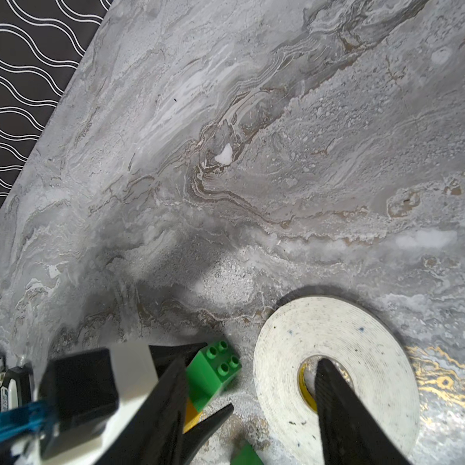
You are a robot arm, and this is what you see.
required lateral move for the green brick at (213, 369) - left
required lateral move for the white tape roll at (319, 325) - right
tool tip to the green brick at (213, 369) along axis - 0.085 metres
